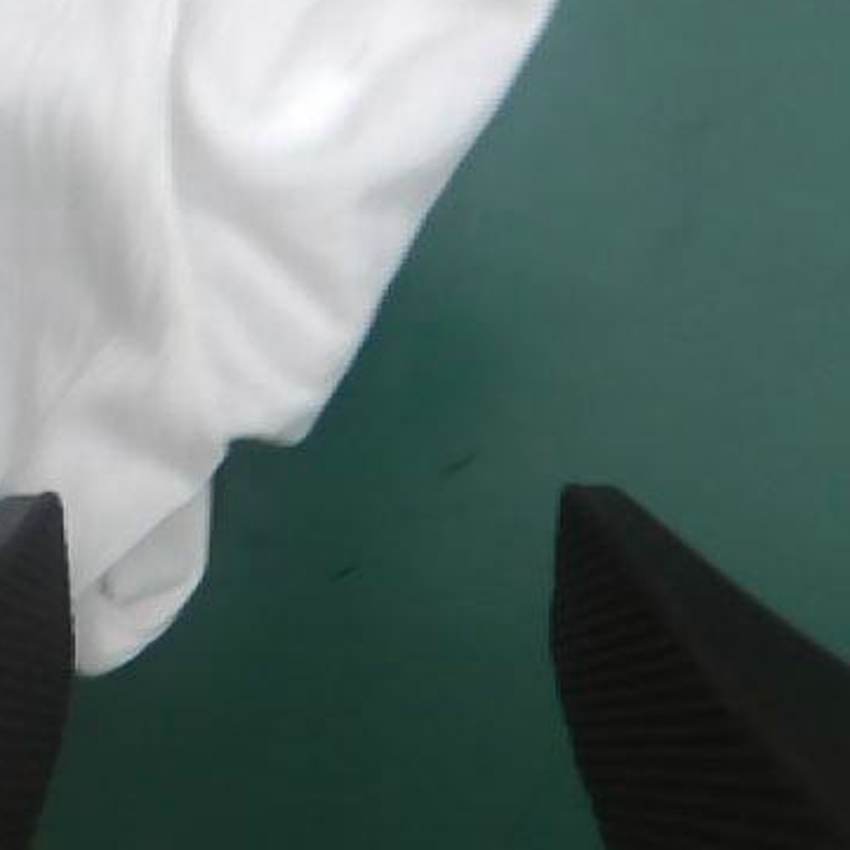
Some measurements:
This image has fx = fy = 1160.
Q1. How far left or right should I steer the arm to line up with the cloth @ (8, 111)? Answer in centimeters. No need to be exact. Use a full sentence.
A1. The left/right gap between the gripper fingers and the cloth @ (8, 111) measures 6 cm to the left.

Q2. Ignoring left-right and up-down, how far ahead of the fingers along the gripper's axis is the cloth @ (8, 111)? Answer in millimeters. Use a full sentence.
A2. The gripper's remaining advance to be level with the cloth @ (8, 111) is 123 mm.

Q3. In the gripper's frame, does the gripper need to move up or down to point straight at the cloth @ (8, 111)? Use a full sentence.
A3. In the gripper's frame, pointing straight at the cloth @ (8, 111) requires the gripper to move up.

